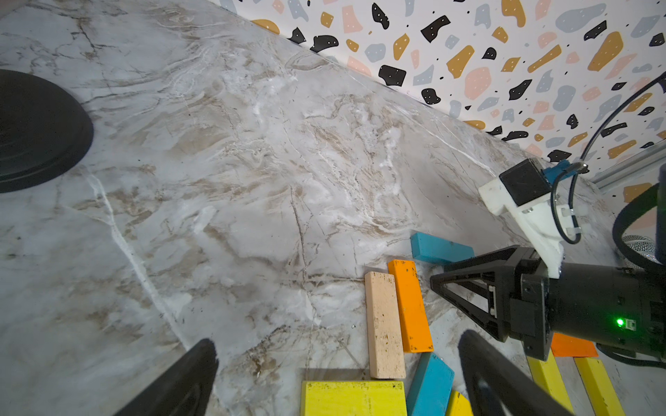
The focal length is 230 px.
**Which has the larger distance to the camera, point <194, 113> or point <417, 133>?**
point <417, 133>

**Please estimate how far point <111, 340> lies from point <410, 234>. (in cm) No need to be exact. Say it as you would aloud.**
thirty centimetres

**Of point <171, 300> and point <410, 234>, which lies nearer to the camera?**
point <171, 300>

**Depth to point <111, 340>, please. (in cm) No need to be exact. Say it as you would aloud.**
sixteen centimetres

